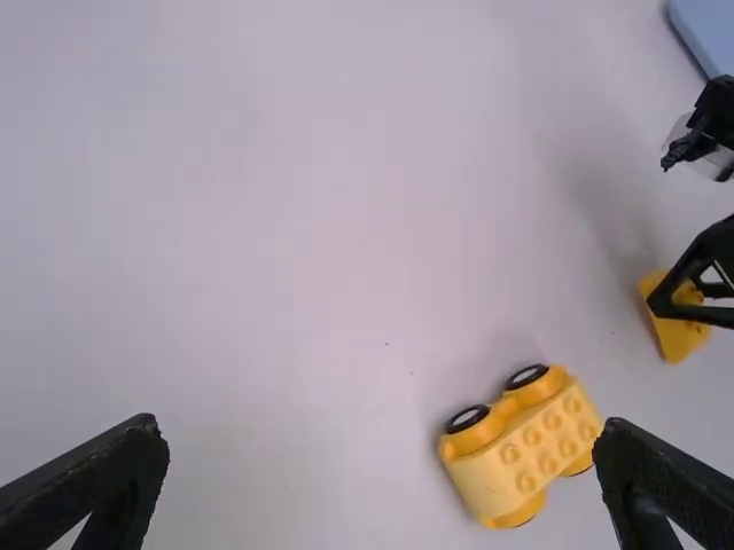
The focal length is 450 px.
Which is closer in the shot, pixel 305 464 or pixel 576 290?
pixel 305 464

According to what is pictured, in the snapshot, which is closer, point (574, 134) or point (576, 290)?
point (576, 290)

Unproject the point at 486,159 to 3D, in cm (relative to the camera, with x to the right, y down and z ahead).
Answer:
(8.1, -8.8, 32.8)

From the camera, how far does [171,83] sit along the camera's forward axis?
10.85 inches

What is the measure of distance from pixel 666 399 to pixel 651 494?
291mm

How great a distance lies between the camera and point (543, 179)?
338mm

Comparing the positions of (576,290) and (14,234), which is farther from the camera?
(576,290)

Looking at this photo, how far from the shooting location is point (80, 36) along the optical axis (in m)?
0.267

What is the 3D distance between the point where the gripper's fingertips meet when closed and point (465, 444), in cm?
16.0

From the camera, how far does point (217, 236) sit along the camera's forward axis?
10.15 inches

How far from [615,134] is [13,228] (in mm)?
426

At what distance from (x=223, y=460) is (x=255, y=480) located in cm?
2.0

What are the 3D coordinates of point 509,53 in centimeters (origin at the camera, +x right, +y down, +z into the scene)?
(10.9, -18.6, 36.5)

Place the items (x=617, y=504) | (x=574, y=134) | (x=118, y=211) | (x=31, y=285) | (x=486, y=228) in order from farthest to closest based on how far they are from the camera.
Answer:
(x=574, y=134), (x=486, y=228), (x=118, y=211), (x=31, y=285), (x=617, y=504)

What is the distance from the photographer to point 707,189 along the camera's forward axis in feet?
1.271

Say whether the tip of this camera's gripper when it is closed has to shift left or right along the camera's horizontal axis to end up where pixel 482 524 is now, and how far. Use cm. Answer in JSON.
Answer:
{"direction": "right", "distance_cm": 5.6}

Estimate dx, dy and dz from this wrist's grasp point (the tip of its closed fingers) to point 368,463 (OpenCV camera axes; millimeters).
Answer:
(-5, 68, 152)

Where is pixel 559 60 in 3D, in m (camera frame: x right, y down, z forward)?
(0.156, -0.188, 0.380)

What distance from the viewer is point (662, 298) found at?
29.8cm

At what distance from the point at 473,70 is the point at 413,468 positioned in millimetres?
292

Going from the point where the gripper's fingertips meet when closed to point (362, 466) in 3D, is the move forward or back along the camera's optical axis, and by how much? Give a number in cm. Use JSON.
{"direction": "forward", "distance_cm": 15.1}

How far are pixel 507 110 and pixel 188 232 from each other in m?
0.252

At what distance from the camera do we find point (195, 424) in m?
0.228

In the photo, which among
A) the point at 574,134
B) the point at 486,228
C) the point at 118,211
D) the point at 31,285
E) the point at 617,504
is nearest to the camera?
the point at 617,504

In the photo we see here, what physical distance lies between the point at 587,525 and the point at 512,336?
4.86 inches

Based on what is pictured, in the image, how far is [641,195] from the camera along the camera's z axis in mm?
363

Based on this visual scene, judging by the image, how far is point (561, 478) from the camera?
0.277 metres
